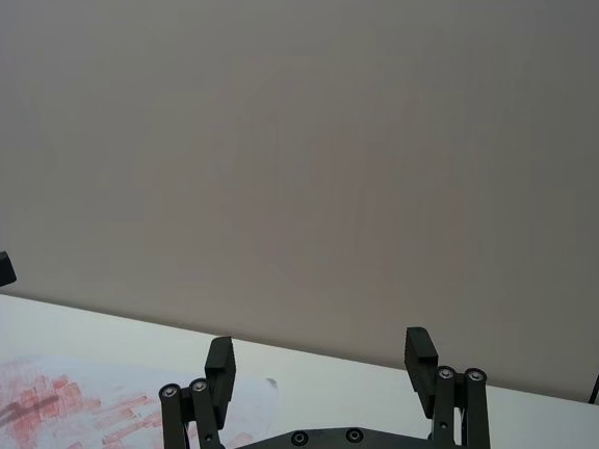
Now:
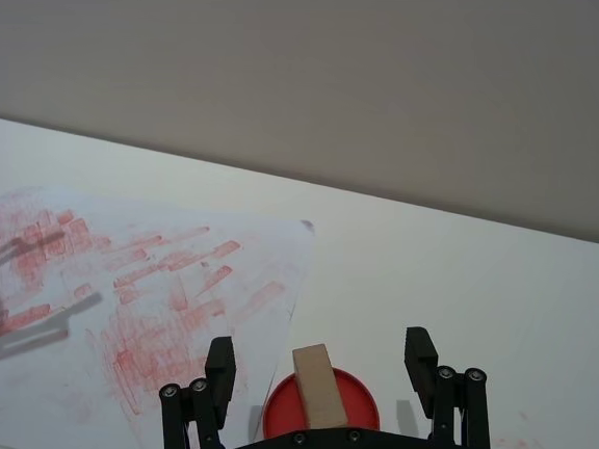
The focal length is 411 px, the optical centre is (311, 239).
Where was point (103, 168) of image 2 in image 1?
[97, 337]
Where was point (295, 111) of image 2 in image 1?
[261, 291]
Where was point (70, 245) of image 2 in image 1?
[63, 408]
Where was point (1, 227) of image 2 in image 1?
[0, 393]
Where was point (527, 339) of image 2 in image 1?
out of view
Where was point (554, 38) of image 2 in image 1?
[431, 248]
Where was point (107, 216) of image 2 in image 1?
[99, 380]
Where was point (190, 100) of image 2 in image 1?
[178, 282]
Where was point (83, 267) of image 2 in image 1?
[75, 427]
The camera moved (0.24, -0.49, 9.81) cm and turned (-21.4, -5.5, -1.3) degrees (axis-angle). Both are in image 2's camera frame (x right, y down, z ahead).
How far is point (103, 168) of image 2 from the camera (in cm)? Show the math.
Match in image 1: (97, 337)
Lens distortion: small
With the camera's turn undone = (97, 337) rotated by (21.4, 5.5, 1.3) degrees = (148, 176)
Shift in x = 148 - 103 = 45 px
Pixels from centre = 148 - 311 = -163 px
Depth = (focal length * move right - pixels from centre * move ahead) / shift = (411 * 0.24 - (-163) * 9.81) / 45 = (98.64 - (-1599.03)) / 45 = 1697.67 / 45 = 37.7 cm
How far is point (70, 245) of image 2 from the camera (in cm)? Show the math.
Match in image 1: (63, 408)
Lens distortion: small
With the camera's turn undone = (63, 408) rotated by (21.4, 5.5, 1.3) degrees = (128, 237)
Shift in x = 128 - 70 = 58 px
Pixels from centre = 128 - 311 = -183 px
Depth = (focal length * move right - pixels from centre * move ahead) / shift = (411 * 0.24 - (-183) * 9.81) / 58 = (98.64 - (-1795.23)) / 58 = 1893.87 / 58 = 32.7 cm
